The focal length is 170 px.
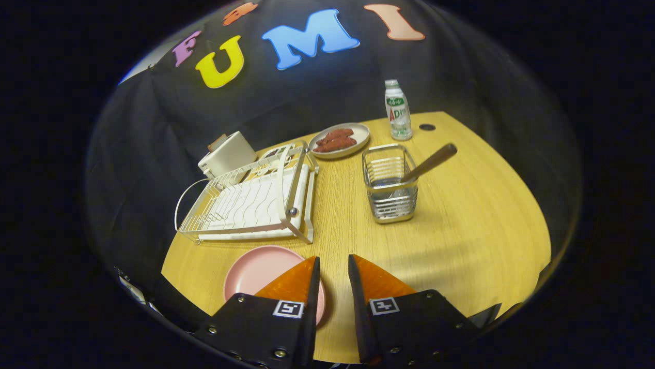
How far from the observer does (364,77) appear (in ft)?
1.693

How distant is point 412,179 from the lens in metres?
0.191

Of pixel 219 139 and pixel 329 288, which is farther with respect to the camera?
pixel 219 139

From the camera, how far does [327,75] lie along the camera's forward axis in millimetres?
528

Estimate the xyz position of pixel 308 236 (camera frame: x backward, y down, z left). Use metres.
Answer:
(-0.287, 0.106, 0.034)

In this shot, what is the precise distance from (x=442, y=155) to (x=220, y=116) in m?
0.922

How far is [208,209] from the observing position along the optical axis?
0.480 metres

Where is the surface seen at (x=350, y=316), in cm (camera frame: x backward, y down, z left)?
(-15.1, 19.5, -2.8)

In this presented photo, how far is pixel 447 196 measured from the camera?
0.250 m

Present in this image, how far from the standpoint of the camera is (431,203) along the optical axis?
0.255 m

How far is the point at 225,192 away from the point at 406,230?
0.575 m

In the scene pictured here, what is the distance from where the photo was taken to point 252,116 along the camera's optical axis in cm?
68.1

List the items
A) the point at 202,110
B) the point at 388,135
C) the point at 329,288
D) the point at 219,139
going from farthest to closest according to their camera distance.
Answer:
1. the point at 202,110
2. the point at 219,139
3. the point at 388,135
4. the point at 329,288

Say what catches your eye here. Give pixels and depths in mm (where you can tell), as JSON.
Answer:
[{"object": "wire basket", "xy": [389, 189]}, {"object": "small bottle", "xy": [398, 110], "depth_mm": 373}, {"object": "spoon", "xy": [429, 162], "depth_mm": 155}, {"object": "white wire dish rack", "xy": [251, 205]}, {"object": "white toaster", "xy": [228, 153], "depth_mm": 539}, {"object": "round wooden table", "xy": [463, 231], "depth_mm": 186}]

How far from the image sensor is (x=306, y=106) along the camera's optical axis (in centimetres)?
63.8

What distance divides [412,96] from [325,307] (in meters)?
0.784

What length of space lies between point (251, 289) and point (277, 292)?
231mm

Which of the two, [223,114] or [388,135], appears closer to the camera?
[388,135]
